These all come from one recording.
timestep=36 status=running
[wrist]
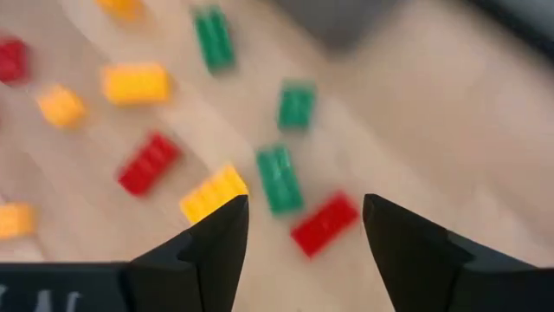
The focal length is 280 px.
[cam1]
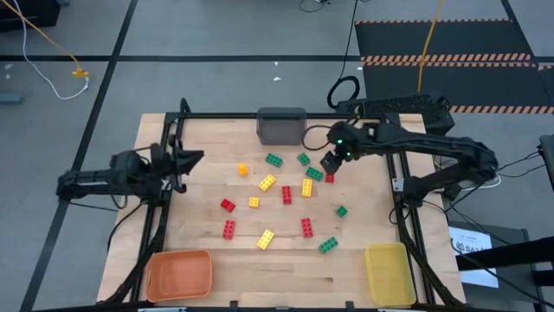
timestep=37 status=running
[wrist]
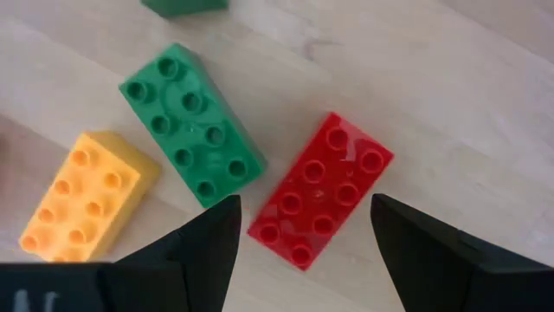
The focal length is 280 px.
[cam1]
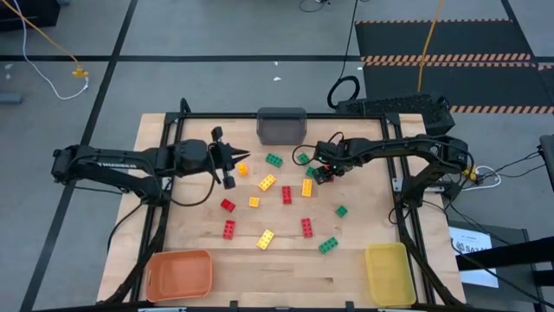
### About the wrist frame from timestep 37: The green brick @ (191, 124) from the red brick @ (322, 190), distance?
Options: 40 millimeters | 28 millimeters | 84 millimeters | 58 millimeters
58 millimeters

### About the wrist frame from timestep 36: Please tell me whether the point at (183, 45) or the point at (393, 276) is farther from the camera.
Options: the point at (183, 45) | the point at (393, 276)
the point at (183, 45)

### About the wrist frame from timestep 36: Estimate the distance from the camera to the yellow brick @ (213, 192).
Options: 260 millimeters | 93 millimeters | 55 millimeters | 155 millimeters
260 millimeters

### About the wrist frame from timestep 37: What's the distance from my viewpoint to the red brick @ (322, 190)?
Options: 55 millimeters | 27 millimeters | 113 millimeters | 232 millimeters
113 millimeters

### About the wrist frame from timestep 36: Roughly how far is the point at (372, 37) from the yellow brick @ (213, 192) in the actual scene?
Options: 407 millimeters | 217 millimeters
217 millimeters

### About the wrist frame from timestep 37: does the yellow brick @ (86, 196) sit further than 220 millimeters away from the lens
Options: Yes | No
No

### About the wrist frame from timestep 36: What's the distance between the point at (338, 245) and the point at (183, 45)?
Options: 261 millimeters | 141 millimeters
261 millimeters

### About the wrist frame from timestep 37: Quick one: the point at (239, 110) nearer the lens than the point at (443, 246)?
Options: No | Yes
No

